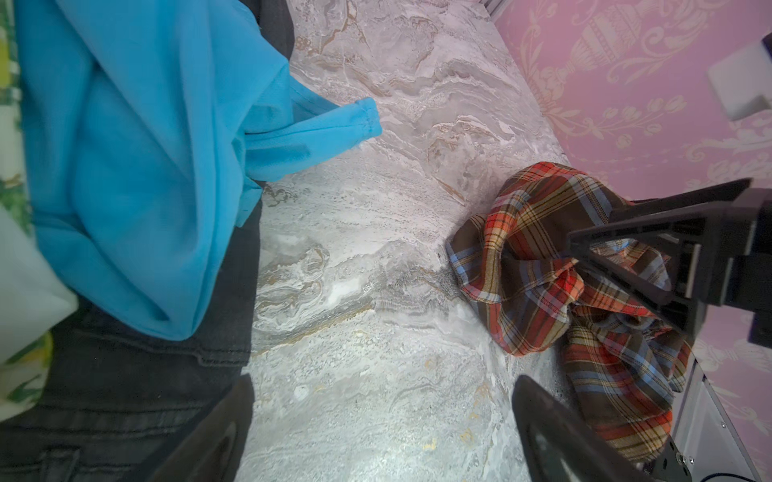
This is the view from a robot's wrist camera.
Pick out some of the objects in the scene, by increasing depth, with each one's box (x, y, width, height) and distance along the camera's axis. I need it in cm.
- blue cloth: [16, 0, 365, 340], 10.4 cm
- black jeans: [0, 203, 261, 279], 13.0 cm

